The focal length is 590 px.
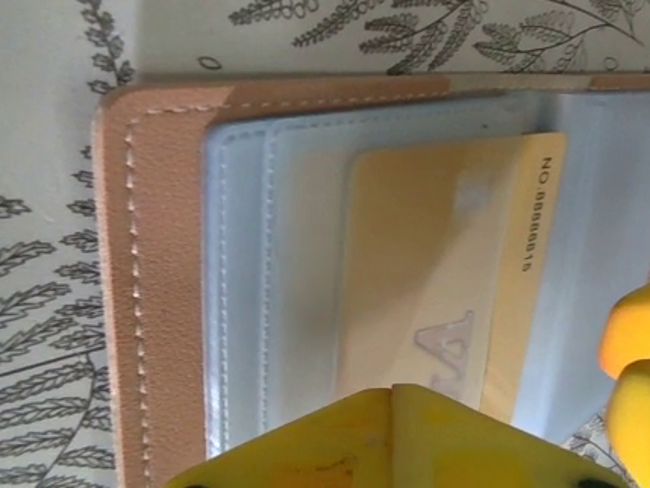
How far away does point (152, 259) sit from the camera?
0.080 m

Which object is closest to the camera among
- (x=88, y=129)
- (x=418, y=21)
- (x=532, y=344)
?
(x=88, y=129)

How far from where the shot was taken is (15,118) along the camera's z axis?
2.73 inches

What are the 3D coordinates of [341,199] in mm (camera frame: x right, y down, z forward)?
(3, -7, 93)

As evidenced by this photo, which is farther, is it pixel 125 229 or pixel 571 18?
pixel 571 18

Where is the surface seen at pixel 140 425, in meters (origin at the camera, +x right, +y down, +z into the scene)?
(-0.026, 0.026, 0.089)

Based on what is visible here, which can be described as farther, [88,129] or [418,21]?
[418,21]

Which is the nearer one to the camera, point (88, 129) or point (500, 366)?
point (88, 129)

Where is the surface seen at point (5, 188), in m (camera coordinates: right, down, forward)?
(-0.037, -0.007, 0.072)

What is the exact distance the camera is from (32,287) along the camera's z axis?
78mm

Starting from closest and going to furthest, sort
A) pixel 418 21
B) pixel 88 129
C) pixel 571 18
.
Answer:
pixel 88 129
pixel 418 21
pixel 571 18

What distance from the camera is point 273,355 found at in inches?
3.79

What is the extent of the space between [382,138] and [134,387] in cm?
5.1

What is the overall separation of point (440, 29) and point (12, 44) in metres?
0.066

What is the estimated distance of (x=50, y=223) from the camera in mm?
76

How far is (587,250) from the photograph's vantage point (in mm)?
142

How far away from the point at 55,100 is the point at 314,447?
5.2 centimetres

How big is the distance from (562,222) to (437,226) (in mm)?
42

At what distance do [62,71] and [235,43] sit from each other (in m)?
0.022

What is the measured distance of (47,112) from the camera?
0.071 metres

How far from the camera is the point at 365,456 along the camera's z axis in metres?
0.072

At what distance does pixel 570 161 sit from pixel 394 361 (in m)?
0.058

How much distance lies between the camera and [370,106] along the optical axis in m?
0.091
